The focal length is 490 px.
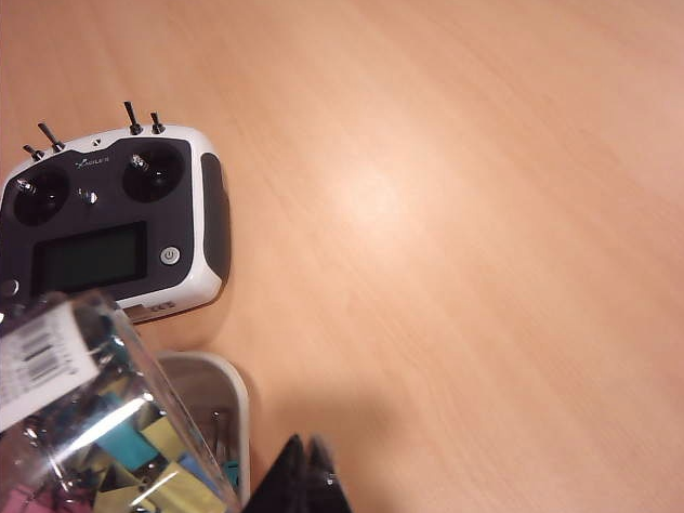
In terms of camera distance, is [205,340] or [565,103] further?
[565,103]

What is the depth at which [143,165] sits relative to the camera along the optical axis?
1.150 ft

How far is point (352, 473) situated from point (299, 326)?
0.101 meters

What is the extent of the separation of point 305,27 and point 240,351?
33.9 cm

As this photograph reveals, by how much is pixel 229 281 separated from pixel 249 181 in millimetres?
94

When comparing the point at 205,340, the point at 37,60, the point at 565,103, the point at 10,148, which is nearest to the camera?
the point at 205,340

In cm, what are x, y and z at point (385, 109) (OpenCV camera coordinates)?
(3.8, -12.8, 42.7)

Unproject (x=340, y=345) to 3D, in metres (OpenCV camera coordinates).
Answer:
(-0.001, 0.060, 0.332)

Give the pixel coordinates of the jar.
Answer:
[88, 429]

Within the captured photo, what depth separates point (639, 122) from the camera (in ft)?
1.227

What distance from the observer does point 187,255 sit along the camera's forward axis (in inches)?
13.17

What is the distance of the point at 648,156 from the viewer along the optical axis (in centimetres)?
35.9

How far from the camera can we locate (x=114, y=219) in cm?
35.1

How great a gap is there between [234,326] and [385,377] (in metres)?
0.115

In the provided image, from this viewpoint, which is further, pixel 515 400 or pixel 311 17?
pixel 311 17

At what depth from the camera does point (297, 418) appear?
0.314m

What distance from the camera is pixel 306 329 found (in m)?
0.342

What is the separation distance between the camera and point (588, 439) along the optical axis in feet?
0.917
